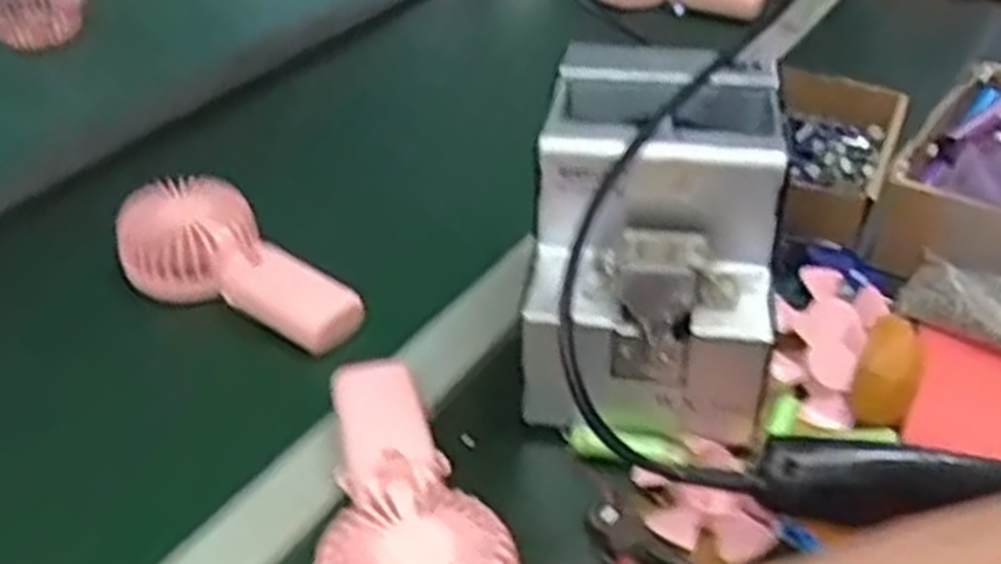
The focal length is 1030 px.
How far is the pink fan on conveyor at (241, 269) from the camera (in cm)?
66.5
